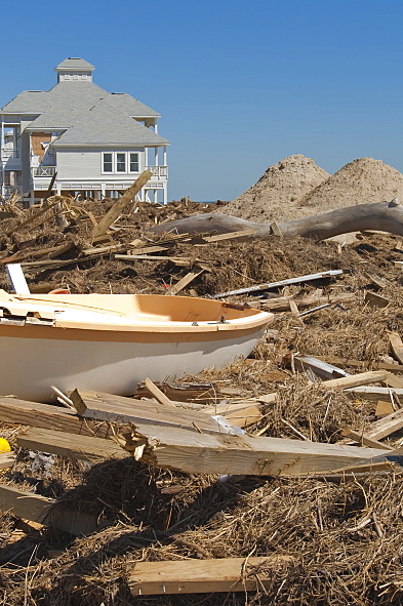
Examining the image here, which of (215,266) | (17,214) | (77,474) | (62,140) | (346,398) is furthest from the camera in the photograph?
(62,140)

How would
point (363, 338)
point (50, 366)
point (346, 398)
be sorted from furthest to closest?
point (363, 338) → point (50, 366) → point (346, 398)

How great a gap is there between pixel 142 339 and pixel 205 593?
3642 mm

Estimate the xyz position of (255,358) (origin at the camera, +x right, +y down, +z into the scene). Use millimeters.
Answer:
(609, 619, 8304)

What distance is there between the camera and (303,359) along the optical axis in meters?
7.64

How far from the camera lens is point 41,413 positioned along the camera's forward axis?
201 inches

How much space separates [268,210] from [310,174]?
5483mm

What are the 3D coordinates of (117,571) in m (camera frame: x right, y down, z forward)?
(-0.42, 1.34, 3.68)

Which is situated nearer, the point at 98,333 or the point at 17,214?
the point at 98,333

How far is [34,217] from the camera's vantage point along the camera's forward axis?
14.6 m

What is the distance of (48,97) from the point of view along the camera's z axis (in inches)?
1730

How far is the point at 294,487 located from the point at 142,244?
29.5ft

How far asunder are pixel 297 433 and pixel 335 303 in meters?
5.62

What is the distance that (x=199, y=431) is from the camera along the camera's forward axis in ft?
13.5

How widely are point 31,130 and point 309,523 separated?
3914 cm

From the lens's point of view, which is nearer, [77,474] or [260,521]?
[260,521]

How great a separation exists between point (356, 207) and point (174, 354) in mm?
9333

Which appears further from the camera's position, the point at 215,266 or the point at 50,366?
the point at 215,266

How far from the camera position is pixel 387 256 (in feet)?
44.9

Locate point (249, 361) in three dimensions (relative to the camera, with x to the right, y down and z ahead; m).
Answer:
(0.52, 0.63, 8.02)

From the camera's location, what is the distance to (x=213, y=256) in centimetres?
1175

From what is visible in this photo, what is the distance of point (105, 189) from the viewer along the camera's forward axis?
3970 cm

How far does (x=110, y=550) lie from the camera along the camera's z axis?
3.87 metres
